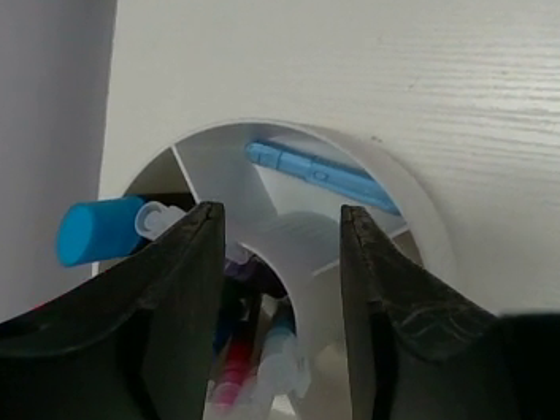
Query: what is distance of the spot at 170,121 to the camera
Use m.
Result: ~0.368 meters
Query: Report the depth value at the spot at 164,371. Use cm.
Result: ~10.1 centimeters
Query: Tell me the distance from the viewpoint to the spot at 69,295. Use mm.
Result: ~94 millimeters
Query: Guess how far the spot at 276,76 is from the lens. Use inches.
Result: ~13.4 inches
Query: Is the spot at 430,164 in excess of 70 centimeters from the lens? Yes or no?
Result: no
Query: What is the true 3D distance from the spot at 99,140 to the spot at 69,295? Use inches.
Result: ~13.8 inches
